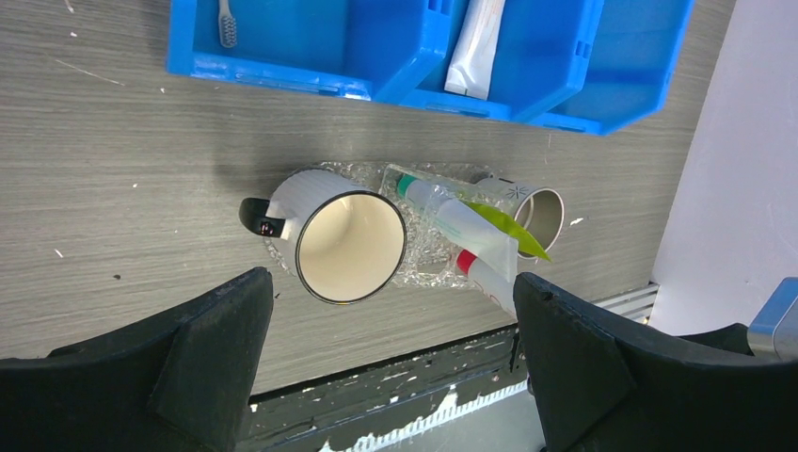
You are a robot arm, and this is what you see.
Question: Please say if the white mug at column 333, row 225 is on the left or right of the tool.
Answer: left

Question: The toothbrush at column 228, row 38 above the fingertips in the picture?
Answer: yes

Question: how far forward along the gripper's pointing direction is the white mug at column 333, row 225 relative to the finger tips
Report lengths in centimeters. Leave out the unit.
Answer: 16.9

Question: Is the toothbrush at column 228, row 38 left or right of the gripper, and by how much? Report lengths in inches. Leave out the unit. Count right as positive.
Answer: -4.8

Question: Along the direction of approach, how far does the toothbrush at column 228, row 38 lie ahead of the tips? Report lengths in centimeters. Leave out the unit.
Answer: 21.5

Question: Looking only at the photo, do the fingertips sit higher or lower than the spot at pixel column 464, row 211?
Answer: lower

